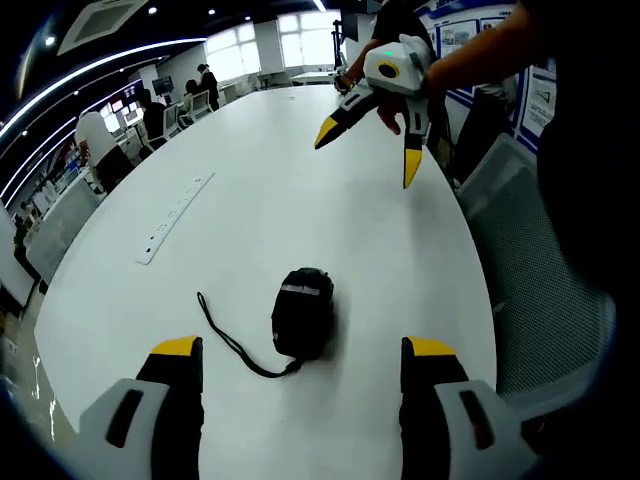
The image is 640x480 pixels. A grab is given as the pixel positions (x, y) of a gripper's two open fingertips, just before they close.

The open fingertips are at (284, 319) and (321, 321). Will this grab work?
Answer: No

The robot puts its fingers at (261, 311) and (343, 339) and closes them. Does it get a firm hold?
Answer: Yes

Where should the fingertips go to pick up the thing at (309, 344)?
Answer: [[273, 305], [338, 318]]

